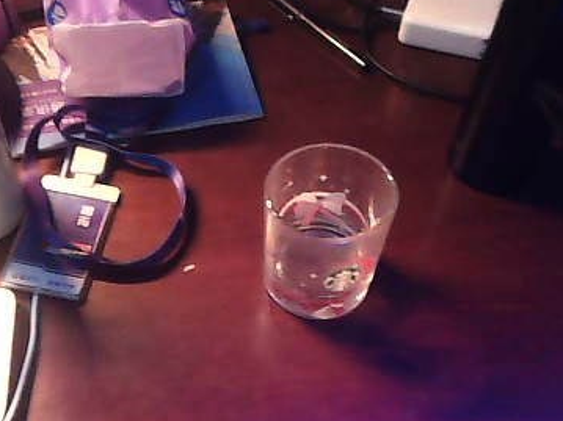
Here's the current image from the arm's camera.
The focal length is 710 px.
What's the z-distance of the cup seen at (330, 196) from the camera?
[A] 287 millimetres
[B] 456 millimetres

B

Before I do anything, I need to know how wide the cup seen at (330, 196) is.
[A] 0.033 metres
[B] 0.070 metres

B

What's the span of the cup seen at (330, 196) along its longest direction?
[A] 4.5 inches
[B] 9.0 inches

A

